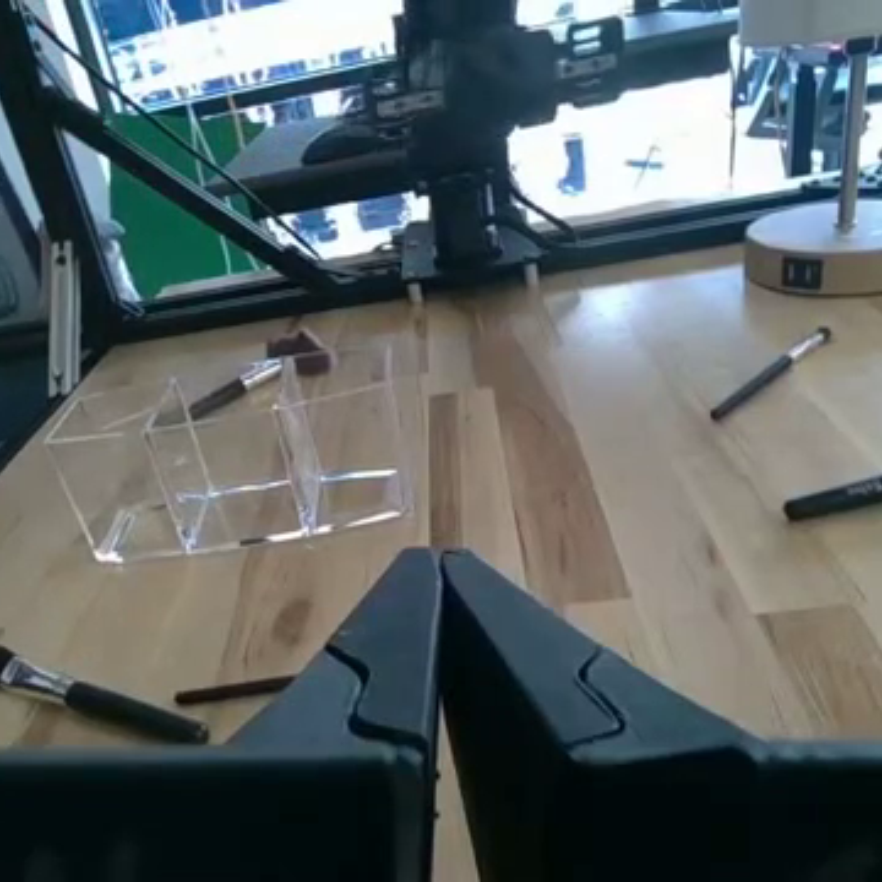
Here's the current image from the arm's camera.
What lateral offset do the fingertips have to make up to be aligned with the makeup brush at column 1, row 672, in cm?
Left 18.6 centimeters.
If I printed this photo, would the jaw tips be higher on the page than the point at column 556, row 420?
No.
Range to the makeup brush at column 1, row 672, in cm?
Approximately 36.7 centimeters.
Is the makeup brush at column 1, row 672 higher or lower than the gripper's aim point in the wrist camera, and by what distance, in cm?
Down 17.4 centimeters.
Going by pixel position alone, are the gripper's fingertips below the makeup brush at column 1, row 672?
No.
